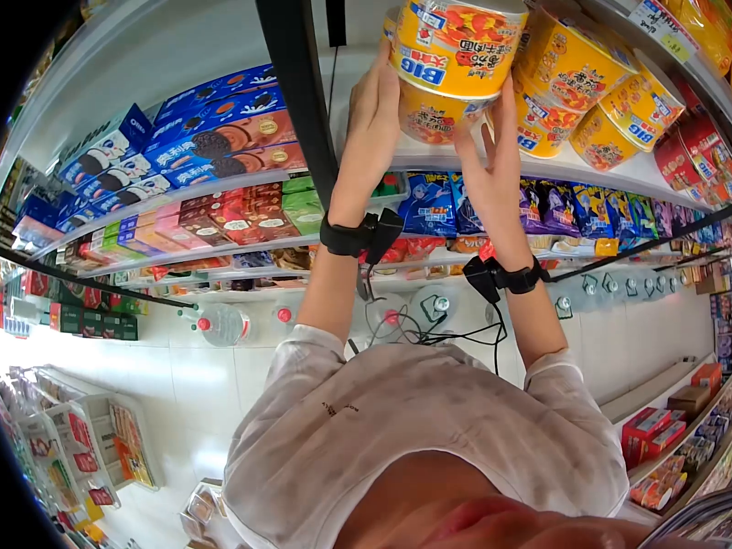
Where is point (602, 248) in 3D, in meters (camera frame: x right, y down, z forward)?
(0.983, -0.119, 0.867)

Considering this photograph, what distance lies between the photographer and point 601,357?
1.471 meters

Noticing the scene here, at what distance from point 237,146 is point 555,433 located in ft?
1.513

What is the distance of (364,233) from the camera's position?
0.315m

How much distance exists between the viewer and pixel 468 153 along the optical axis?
261 millimetres

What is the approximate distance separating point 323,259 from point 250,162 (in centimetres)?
15.9

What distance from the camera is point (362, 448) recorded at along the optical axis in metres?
0.216

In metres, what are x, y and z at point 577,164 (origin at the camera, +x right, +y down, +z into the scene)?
(0.346, -0.192, 0.346)

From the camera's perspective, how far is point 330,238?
31.0 cm

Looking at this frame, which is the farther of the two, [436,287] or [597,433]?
[436,287]

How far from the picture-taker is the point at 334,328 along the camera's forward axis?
381 millimetres

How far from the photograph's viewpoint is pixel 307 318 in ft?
1.205

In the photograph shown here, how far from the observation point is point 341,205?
286 millimetres

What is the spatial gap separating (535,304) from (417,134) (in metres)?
0.276

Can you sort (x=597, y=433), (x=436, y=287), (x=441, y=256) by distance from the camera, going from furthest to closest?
(x=436, y=287), (x=441, y=256), (x=597, y=433)

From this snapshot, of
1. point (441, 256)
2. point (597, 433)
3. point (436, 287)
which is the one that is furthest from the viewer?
point (436, 287)

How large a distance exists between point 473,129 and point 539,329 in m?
0.295

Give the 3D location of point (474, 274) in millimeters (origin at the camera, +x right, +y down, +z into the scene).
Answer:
(134, 0, 329)

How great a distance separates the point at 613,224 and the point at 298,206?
2.717 ft

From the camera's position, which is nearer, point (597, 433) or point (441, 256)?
point (597, 433)

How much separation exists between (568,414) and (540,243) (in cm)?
79.8

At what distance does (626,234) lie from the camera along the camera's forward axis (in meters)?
0.565
